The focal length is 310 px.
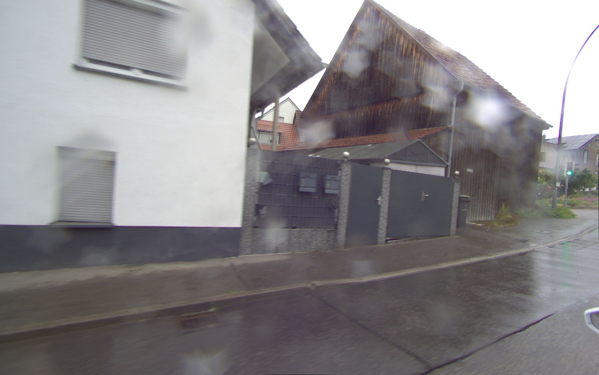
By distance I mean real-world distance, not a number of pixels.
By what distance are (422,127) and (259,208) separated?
8822mm

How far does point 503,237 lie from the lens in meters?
8.98

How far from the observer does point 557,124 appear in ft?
52.9

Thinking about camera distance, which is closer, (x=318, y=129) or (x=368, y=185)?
(x=368, y=185)

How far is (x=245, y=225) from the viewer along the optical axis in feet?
18.6

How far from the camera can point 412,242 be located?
769 centimetres

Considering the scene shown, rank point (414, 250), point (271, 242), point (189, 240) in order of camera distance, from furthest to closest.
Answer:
point (414, 250) > point (271, 242) > point (189, 240)

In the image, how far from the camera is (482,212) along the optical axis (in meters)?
13.3

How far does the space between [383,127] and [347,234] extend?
801 cm

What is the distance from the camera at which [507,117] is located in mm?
14080

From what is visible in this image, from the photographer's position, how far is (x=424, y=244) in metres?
7.61

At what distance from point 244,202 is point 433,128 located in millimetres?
8168

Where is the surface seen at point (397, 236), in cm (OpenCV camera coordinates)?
(251, 118, 807)

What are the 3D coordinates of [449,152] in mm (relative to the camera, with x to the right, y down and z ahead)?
(5544, -1360, 11523)

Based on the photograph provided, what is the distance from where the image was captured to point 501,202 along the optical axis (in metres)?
14.3

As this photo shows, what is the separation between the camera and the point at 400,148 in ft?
26.4

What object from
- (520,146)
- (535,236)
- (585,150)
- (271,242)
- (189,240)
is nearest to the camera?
(189,240)

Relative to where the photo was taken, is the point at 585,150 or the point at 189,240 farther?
the point at 585,150

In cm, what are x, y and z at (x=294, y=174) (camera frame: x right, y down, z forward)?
(-15, -29, 612)

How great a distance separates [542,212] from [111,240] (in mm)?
18334

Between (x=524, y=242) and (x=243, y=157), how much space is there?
796 cm

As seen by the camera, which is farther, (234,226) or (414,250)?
(414,250)

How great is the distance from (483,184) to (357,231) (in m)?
9.01
